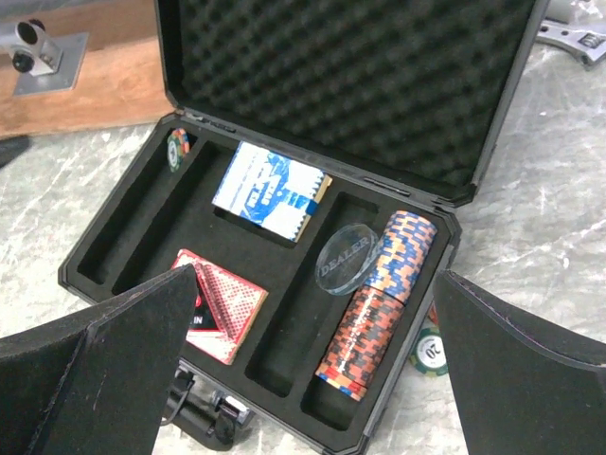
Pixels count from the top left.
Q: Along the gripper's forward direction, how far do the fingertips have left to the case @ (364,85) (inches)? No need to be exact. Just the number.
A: 9
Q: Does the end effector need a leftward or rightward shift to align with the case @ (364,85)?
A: right
